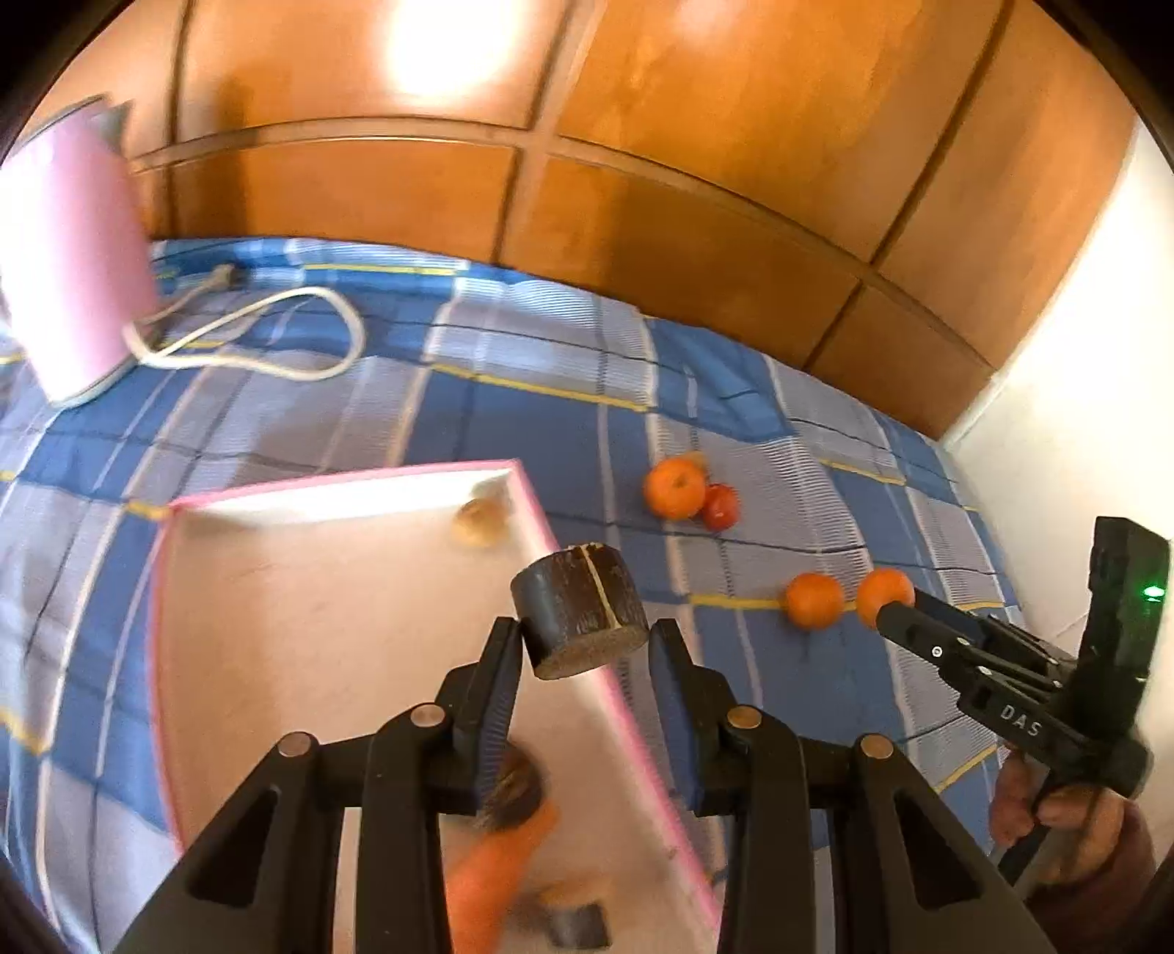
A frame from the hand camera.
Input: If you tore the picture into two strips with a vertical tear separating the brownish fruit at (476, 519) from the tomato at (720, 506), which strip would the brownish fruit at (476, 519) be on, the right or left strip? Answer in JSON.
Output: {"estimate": "left"}
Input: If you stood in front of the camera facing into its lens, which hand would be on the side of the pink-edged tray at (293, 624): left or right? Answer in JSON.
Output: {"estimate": "right"}
